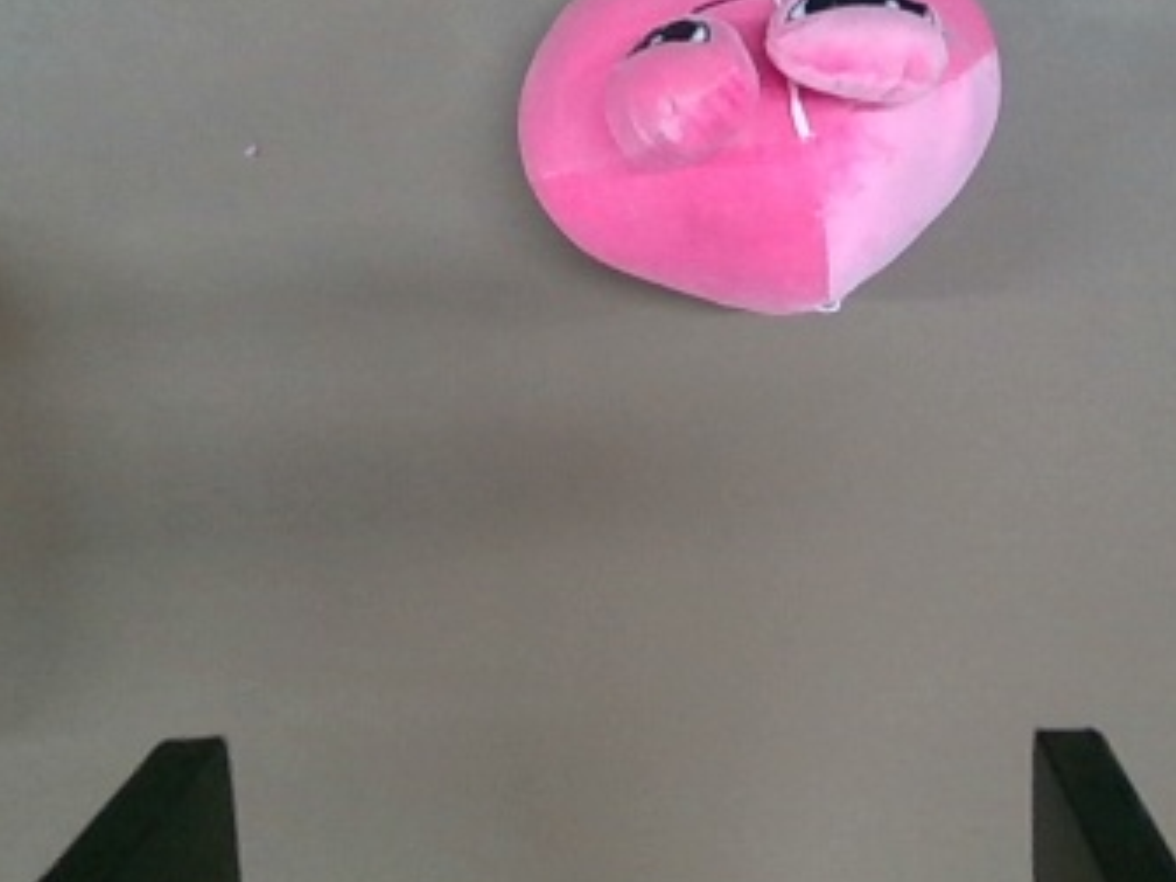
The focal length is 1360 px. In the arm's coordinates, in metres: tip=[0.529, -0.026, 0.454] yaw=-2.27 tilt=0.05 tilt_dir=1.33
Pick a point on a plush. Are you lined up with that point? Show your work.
Plush: at (761, 106)
Where the gripper would land: (728, 292)
Gap right in the image ≈ 0.012 m
Gap up in the image ≈ 0.071 m
Image right, in the arm's axes = (cos(yaw), sin(yaw)) = (cos(-2.27), sin(-2.27)) = (-0.644, -0.765)
Image up, in the arm's axes = (-sin(yaw), cos(yaw)) = (0.765, -0.644)
Move = gap right × image right + gap up × image up = 0.012 × (-0.644, -0.765) + 0.071 × (0.765, -0.644) = (0.047, -0.055) m
Goal = tip + move = (0.529, -0.026) + (0.047, -0.055) = (0.576, -0.081) m
Length of the move = √(0.047² + (-0.055)²) = 0.072 m
Lined up (within 0.02 m)? 0.072 ≥ 0.02, so no
